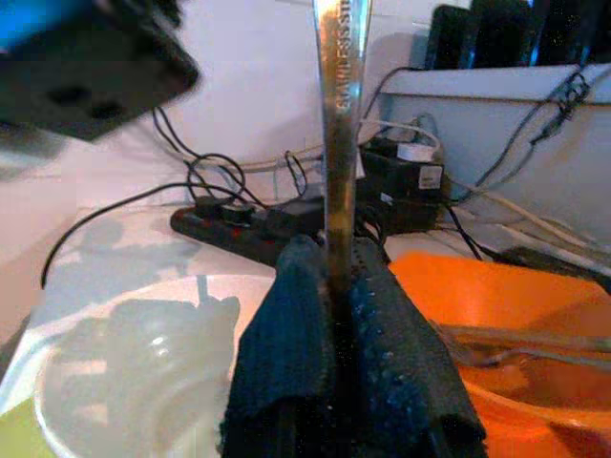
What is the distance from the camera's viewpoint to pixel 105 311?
0.232m

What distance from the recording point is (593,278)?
384mm

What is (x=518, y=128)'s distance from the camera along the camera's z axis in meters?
0.459

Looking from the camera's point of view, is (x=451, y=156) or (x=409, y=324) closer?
(x=409, y=324)

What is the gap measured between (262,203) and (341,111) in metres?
0.558

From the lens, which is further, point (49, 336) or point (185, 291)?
point (49, 336)

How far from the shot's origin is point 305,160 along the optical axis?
0.689 metres

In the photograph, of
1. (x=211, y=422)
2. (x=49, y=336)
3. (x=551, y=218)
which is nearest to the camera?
(x=211, y=422)

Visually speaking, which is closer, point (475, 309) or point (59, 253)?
point (475, 309)

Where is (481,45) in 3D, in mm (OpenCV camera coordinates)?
(269, -270, 564)

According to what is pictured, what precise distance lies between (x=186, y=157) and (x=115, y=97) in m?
0.567

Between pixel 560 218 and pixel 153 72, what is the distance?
48.5 cm

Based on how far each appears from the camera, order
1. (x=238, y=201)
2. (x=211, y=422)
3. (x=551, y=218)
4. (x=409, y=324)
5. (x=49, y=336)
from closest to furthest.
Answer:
(x=409, y=324) → (x=211, y=422) → (x=49, y=336) → (x=551, y=218) → (x=238, y=201)

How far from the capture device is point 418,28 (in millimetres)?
698

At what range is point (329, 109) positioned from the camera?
7.0cm

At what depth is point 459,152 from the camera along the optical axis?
1.865ft

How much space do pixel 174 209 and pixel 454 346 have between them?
46.2 cm

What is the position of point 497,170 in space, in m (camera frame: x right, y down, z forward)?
(0.261, -0.074, 0.504)

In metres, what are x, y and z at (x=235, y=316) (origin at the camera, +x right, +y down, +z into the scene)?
(-0.048, 0.065, 0.272)

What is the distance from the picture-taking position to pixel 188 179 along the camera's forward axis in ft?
1.966

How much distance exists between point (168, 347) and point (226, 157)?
0.414m

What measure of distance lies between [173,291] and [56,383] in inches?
3.52

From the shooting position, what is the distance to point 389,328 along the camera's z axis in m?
0.062
